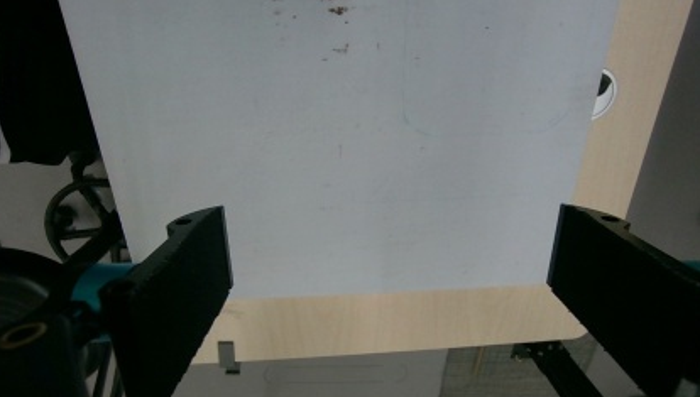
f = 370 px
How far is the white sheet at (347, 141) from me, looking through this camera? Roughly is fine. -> Maybe 0.38 meters.
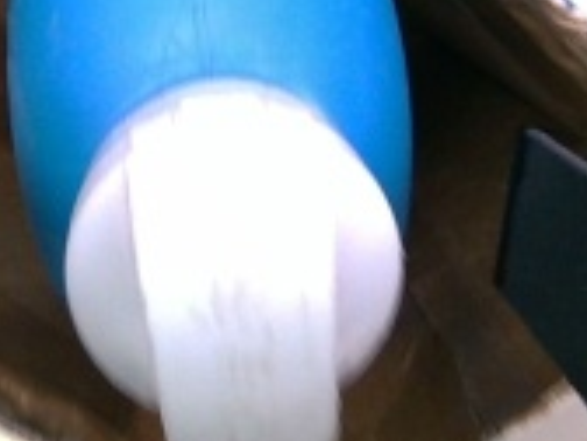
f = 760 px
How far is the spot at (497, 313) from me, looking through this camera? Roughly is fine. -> Maybe 0.14 meters.
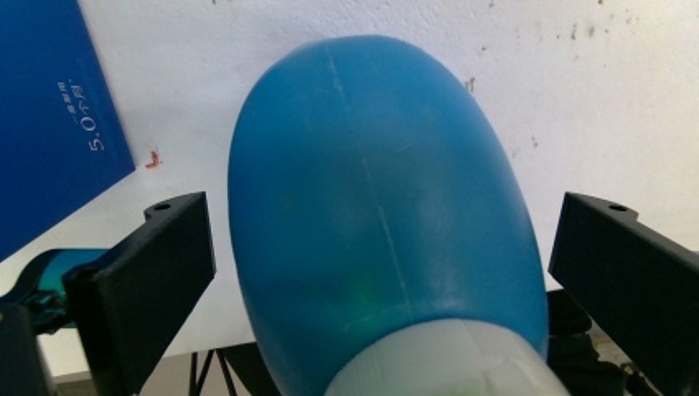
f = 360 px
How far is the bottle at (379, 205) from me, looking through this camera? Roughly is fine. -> Maybe 0.04 meters.
